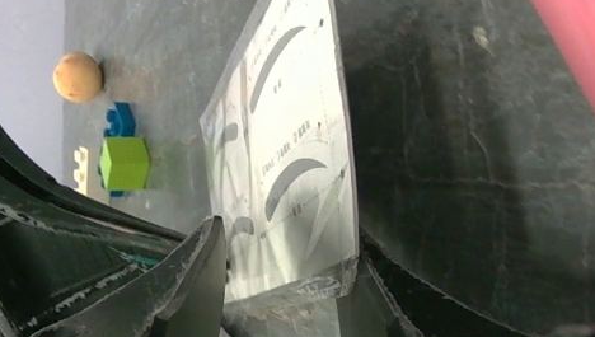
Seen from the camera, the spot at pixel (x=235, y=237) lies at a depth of 196 mm.
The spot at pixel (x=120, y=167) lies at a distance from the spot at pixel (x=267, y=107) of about 199 mm.
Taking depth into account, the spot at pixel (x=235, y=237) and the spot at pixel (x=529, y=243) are 108 mm apart.
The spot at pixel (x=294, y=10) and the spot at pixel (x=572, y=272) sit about 92 mm from each other.
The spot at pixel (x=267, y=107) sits 166 mm from the camera.
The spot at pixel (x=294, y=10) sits 147 mm from the camera.
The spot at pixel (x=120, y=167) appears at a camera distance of 337 mm.
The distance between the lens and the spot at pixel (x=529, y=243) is 114 mm.
